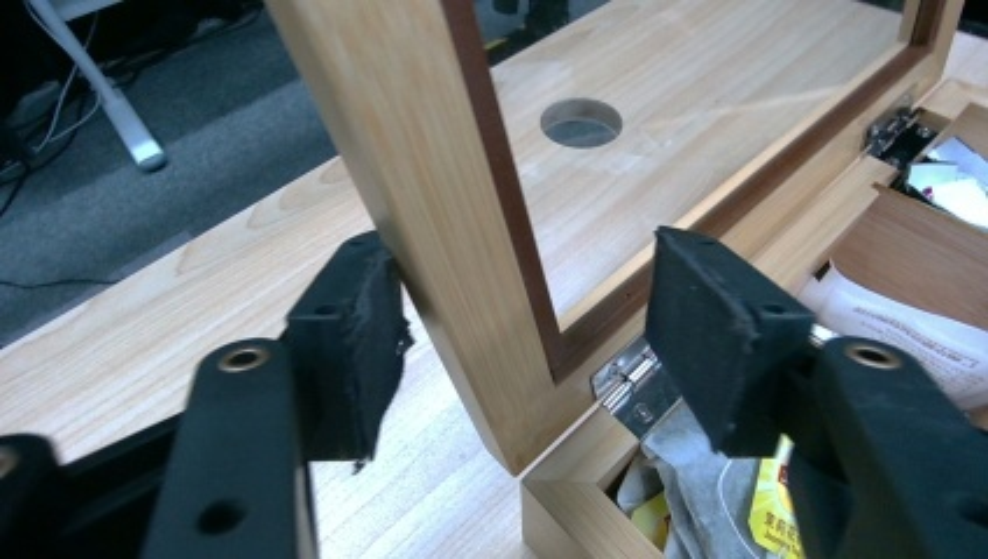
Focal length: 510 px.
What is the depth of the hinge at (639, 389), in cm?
13.5
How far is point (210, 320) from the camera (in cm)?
23.7
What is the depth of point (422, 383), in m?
0.212
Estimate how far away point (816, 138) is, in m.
0.158
